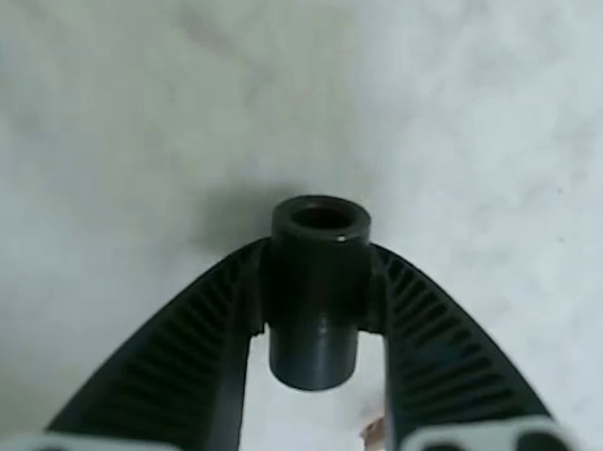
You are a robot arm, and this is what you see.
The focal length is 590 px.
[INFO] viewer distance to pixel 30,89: 12.4 cm
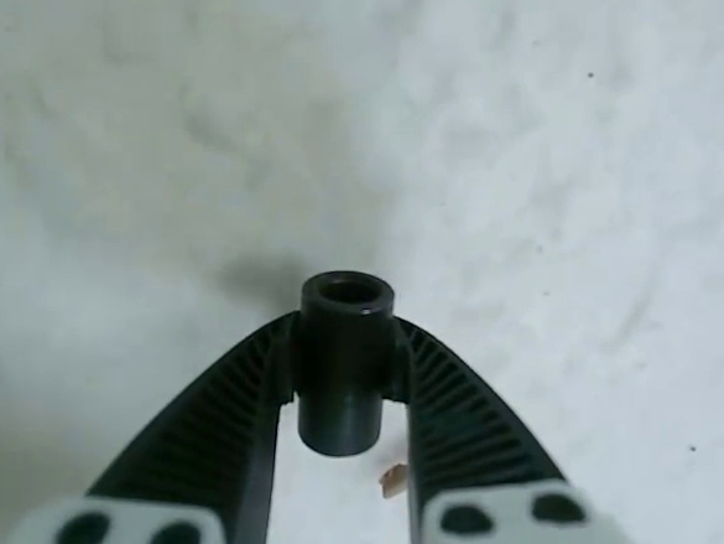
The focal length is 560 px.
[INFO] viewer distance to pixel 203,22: 12.5 cm
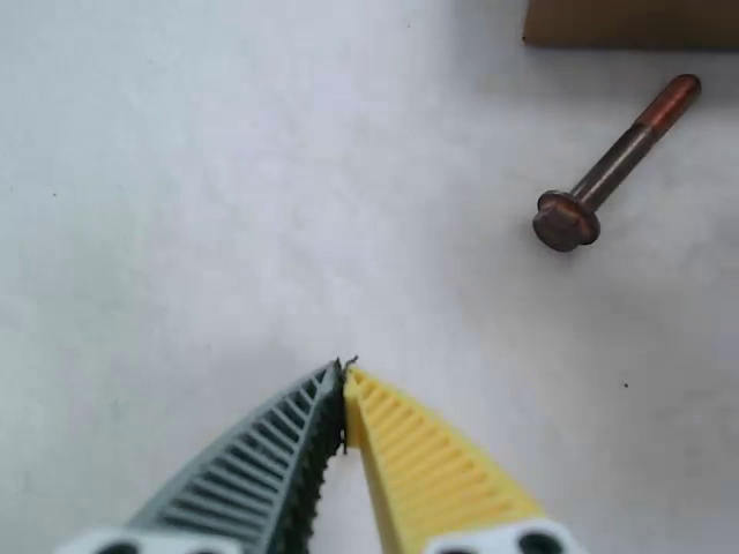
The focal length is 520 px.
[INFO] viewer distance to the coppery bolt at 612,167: 14.9 cm
